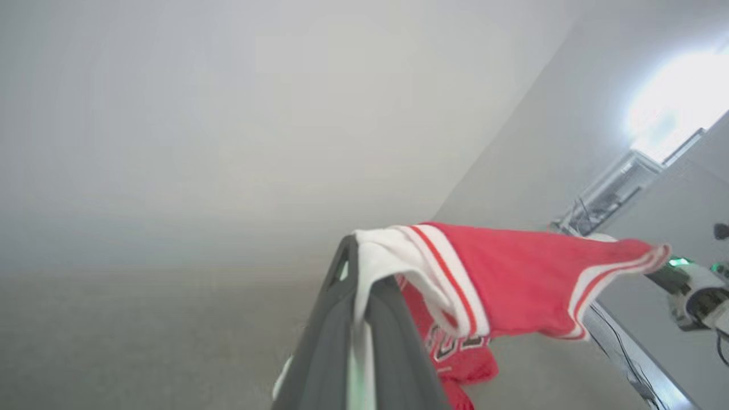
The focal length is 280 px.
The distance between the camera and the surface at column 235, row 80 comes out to 315 millimetres.
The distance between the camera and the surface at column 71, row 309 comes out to 240 millimetres.
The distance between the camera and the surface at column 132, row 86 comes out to 276 millimetres.
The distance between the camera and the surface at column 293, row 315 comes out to 328 millimetres.
